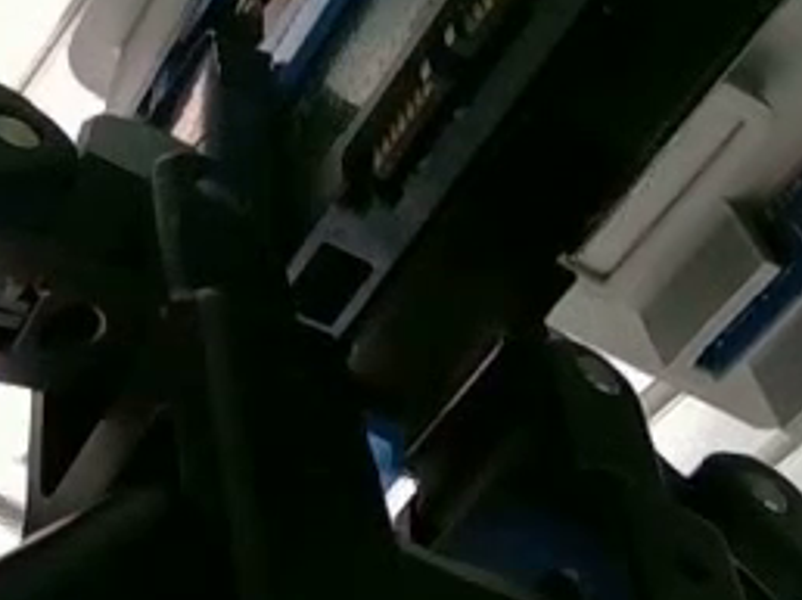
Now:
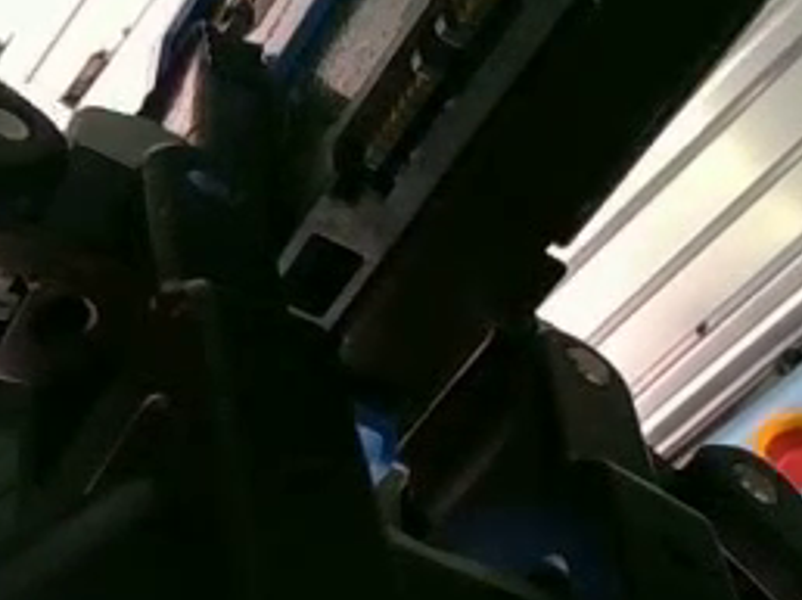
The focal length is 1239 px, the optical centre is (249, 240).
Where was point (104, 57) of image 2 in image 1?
out of view
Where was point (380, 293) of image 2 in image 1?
moved
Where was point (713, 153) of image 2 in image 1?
out of view
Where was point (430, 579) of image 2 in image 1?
on the gripper
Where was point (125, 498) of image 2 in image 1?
on the gripper
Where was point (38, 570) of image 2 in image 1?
on the gripper
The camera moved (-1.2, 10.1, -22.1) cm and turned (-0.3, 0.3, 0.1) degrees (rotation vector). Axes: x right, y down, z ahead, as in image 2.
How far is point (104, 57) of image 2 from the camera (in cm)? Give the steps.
Same point in image 1: out of view, so can't triangulate
Estimated depth ≈ 54.1 cm
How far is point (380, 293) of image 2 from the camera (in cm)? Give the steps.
Same point in image 1: it moved, so can't triangulate
Estimated depth ≈ 12.1 cm
